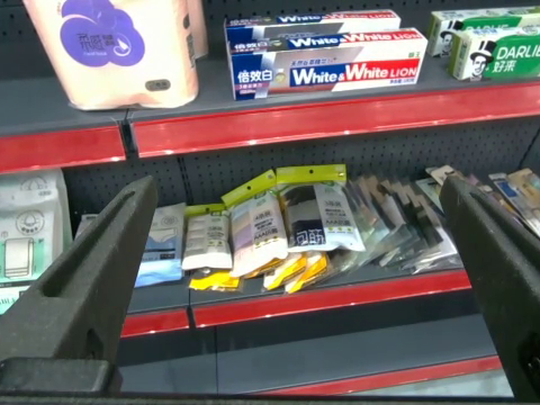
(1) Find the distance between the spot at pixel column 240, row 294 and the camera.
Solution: 70.8 centimetres
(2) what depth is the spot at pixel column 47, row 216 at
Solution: 71.4 centimetres
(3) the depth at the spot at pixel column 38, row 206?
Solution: 72.3 centimetres
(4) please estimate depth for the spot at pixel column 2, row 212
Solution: 71.8 centimetres
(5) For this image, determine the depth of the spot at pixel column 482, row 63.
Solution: 43.3 centimetres
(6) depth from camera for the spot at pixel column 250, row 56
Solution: 40.1 centimetres
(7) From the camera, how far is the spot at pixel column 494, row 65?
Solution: 43.7 centimetres
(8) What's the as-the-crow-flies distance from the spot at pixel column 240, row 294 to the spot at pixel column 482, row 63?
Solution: 53.2 centimetres
